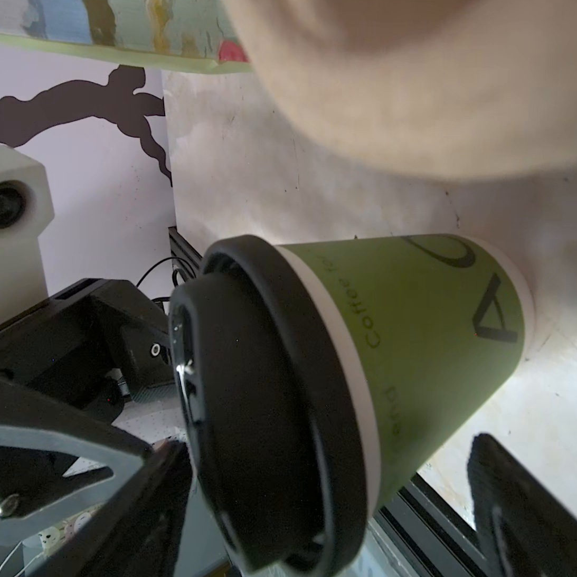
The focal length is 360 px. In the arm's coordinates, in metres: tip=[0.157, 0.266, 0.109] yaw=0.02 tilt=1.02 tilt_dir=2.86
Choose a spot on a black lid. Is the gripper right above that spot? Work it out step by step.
Black lid: pixel (273, 432)
Spot straight below the gripper: (521, 353)
Offset right in the picture: about 0.009 m (as if seen from straight overhead; perspective puts the point's pixel left of the landing spot)
Offset up in the picture: about 0.020 m (as if seen from straight overhead; perspective puts the point's pixel below the landing spot)
Picture right, in the arm's axes = (cos(yaw), sin(yaw)) = (cos(0.02), sin(0.02)) = (1.000, 0.020)
Picture up, in the arm's axes = (-sin(yaw), cos(yaw)) = (-0.020, 1.000)
Move = offset right * picture right + offset up * picture up = 0.009 * (1.000, 0.020) + 0.020 * (-0.020, 1.000) = (0.009, 0.020) m
New position = tip + move = (0.157, 0.266) + (0.009, 0.020) = (0.166, 0.286) m
Distance to move = sqrt(0.009^2 + 0.020^2) = 0.022 m
Lined up (within 0.02 m)? 0.022 >= 0.02, so no
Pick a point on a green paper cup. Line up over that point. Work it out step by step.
Green paper cup: pixel (343, 346)
Spot straight below the gripper: (521, 353)
Offset right in the picture: about 0.009 m (as if seen from straight overhead; perspective puts the point's pixel left of the landing spot)
Offset up in the picture: about 0.033 m
Picture right, in the arm's axes = (cos(yaw), sin(yaw)) = (cos(0.02), sin(0.02)) = (1.000, 0.020)
Picture up, in the arm's axes = (-sin(yaw), cos(yaw)) = (-0.020, 1.000)
Move = offset right * picture right + offset up * picture up = 0.009 * (1.000, 0.020) + 0.033 * (-0.020, 1.000) = (0.008, 0.033) m
New position = tip + move = (0.157, 0.266) + (0.008, 0.033) = (0.165, 0.299) m
Distance to move = sqrt(0.008^2 + 0.033^2) = 0.034 m
Already lined up (within 0.02 m)? 0.034 >= 0.02, so no
